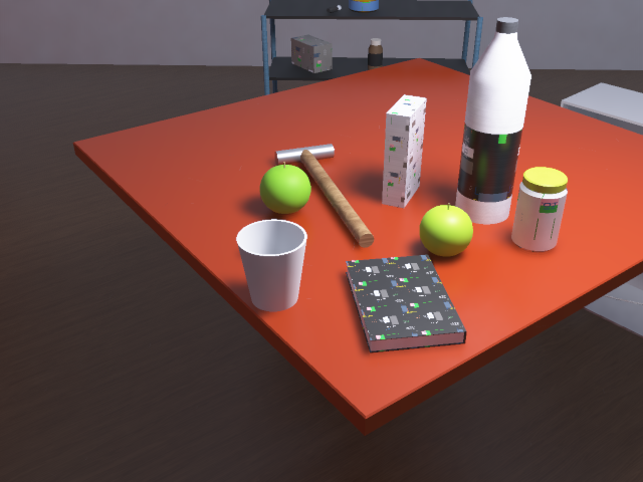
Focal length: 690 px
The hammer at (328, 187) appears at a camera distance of 1.16 m.
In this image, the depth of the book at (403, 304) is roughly 0.89 m.
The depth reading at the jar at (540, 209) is 0.99 m.
